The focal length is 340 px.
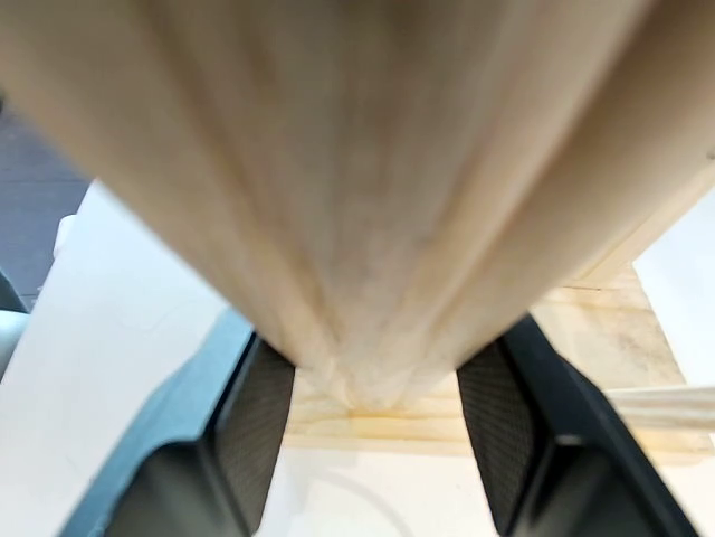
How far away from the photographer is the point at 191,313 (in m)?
0.219

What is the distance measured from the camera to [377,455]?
18.4 centimetres

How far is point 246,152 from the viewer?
0.188 ft

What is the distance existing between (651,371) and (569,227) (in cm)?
23.5

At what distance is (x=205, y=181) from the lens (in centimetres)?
6.0

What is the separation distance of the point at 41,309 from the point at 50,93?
217mm

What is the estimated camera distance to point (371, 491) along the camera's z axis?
17.5 centimetres

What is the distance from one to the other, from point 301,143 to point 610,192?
0.180ft

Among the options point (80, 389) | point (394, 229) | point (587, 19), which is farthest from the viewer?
point (80, 389)

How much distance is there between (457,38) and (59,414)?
0.808 feet

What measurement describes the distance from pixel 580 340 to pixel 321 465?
0.617 ft

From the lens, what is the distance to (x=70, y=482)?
0.546ft

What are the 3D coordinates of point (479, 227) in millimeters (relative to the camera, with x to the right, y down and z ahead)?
(21, -10, 62)

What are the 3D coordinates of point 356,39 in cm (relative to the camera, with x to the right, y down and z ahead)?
(-0.1, -3.5, 4.9)

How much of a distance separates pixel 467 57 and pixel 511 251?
3.3cm

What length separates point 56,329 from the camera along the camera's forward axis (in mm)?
206

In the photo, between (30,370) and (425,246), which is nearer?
(425,246)

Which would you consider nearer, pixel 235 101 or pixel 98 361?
pixel 235 101

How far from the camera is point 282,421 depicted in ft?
0.254

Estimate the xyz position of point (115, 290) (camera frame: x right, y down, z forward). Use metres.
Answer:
(-0.164, 0.004, 0.224)

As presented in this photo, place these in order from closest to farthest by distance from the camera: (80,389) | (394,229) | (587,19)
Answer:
(587,19)
(394,229)
(80,389)

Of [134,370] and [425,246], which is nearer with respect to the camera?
[425,246]

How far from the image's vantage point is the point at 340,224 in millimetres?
65
